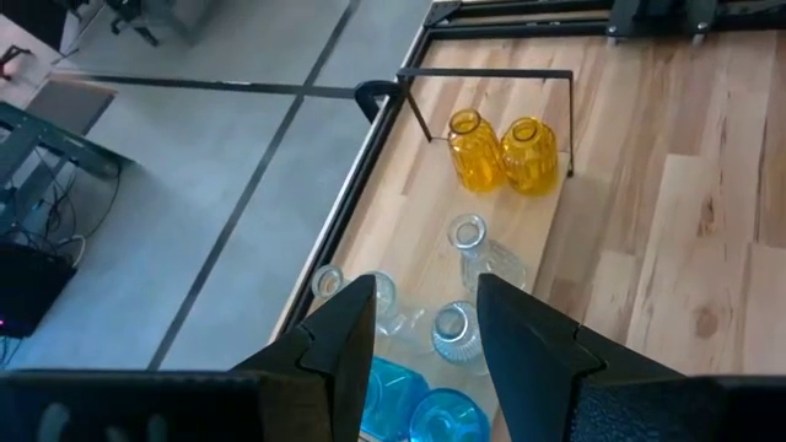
move to the blue bottle at pixel [397, 391] in tool frame (mm): left by 9, down by 208, forward by 189
the yellow vase at pixel [528, 140] left or right of hand: right
approach-axis distance from the fingertips to the yellow vase at pixel [528, 140] (mm): 325
